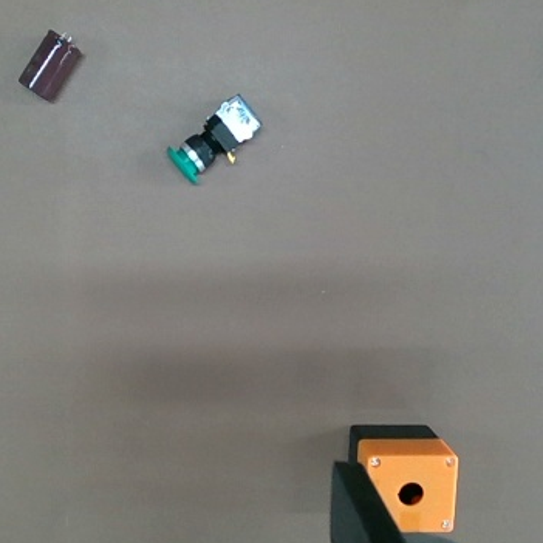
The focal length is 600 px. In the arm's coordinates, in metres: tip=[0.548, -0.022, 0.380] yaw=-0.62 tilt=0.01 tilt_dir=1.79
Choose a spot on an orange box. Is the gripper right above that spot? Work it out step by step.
Orange box: pixel (409, 480)
Where the gripper would land: (187, 276)
Error right in the picture ≈ 0.188 m
Error up in the picture ≈ -0.170 m
Picture right, in the arm's axes = (cos(yaw), sin(yaw)) = (cos(-0.62), sin(-0.62)) = (0.814, -0.581)
Picture up, in the arm's axes = (-sin(yaw), cos(yaw)) = (0.581, 0.814)
Move = error right × picture right + error up × picture up = 0.188 × (0.814, -0.581) + (-0.170) × (0.581, 0.814) = (0.054, -0.248) m
New position = tip + move = (0.548, -0.022) + (0.054, -0.248) = (0.602, -0.270) m
Length of the move = √(0.054² + (-0.248)²) = 0.254 m
Lined up (within 0.02 m)? 0.254 ≥ 0.02, so no
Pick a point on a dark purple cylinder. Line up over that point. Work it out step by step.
Dark purple cylinder: pixel (50, 67)
Where the gripper would land: (187, 276)
Error right in the picture ≈ -0.112 m
Error up in the picture ≈ 0.179 m
Picture right, in the arm's axes = (cos(yaw), sin(yaw)) = (cos(-0.62), sin(-0.62)) = (0.814, -0.581)
Picture up, in the arm's axes = (-sin(yaw), cos(yaw)) = (0.581, 0.814)
Move = error right × picture right + error up × picture up = -0.112 × (0.814, -0.581) + 0.179 × (0.581, 0.814) = (0.013, 0.211) m
New position = tip + move = (0.548, -0.022) + (0.013, 0.211) = (0.561, 0.189) m
Length of the move = √(0.013² + 0.211²) = 0.211 m
Lined up already (within 0.02 m)? 0.211 ≥ 0.02, so no
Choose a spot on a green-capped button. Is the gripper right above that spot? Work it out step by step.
Green-capped button: pixel (212, 143)
Where the gripper would land: (187, 276)
Error right in the picture ≈ 0.023 m
Error up in the picture ≈ 0.116 m
Picture right, in the arm's axes = (cos(yaw), sin(yaw)) = (cos(-0.62), sin(-0.62)) = (0.814, -0.581)
Picture up, in the arm's axes = (-sin(yaw), cos(yaw)) = (0.581, 0.814)
Move = error right × picture right + error up × picture up = 0.023 × (0.814, -0.581) + 0.116 × (0.581, 0.814) = (0.086, 0.081) m
New position = tip + move = (0.548, -0.022) + (0.086, 0.081) = (0.634, 0.059) m
Length of the move = √(0.086² + 0.081²) = 0.118 m
Lined up (within 0.02 m)? 0.118 ≥ 0.02, so no
